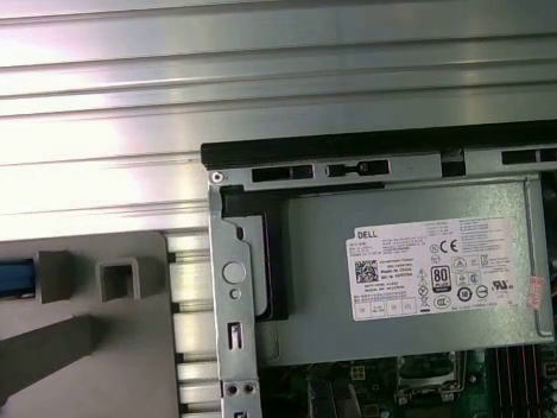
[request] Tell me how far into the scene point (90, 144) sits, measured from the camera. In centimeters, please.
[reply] The camera is 38.4 cm from point (90, 144).
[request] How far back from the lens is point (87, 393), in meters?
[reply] Roughly 0.365 m from the viewpoint.
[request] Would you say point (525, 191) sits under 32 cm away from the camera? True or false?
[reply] True
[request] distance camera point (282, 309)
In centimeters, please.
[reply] Estimated at 20.2 cm.
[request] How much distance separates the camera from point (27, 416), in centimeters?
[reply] Maybe 36.4 cm.
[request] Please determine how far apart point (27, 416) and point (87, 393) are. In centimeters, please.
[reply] About 4.9 cm.
